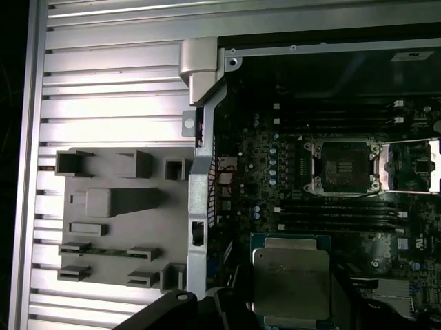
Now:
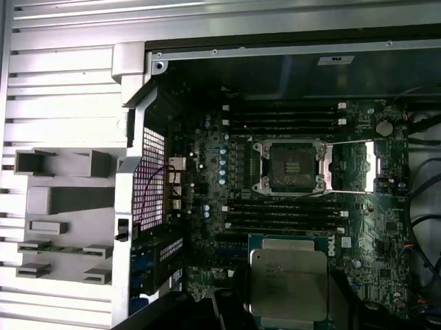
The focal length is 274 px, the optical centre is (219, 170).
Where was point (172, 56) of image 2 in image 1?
[247, 52]
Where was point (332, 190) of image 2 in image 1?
[388, 190]
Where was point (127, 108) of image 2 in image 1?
[194, 107]
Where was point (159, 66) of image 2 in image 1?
[232, 62]
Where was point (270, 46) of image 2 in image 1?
[353, 41]
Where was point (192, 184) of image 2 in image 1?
[242, 185]
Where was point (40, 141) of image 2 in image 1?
[77, 141]
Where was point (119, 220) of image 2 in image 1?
[193, 223]
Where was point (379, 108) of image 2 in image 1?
[436, 105]
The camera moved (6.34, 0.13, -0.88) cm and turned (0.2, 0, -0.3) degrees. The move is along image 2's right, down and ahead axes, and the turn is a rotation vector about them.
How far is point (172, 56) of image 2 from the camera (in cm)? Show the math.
Same point in image 1: (247, 52)
Lens distortion: small
Corrected for the turn = (247, 52) rotated by (-0.2, 0, 0.3) degrees = (248, 53)
Shift in x = 248 - 172 = 76 px
Pixels from centre = 248 - 219 = 29 px
Depth = (focal length × move right - pixels from centre × move ahead) / shift = (274 × 6.34 - 29 × (-0.88)) / 76 = (1737.16 - (-25.52)) / 76 = 1762.68 / 76 = 23.2 cm
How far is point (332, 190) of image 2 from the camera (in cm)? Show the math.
Same point in image 1: (388, 190)
Lens distortion: small
Corrected for the turn = (388, 190) rotated by (-0.2, 0, 0.3) degrees = (388, 192)
Shift in x = 388 - 332 = 56 px
Pixels from centre = 388 - 219 = 169 px
Depth = (focal length × move right - pixels from centre × move ahead) / shift = (274 × 6.34 - 169 × (-0.88)) / 56 = (1737.16 - (-148.72)) / 56 = 1885.88 / 56 = 33.7 cm
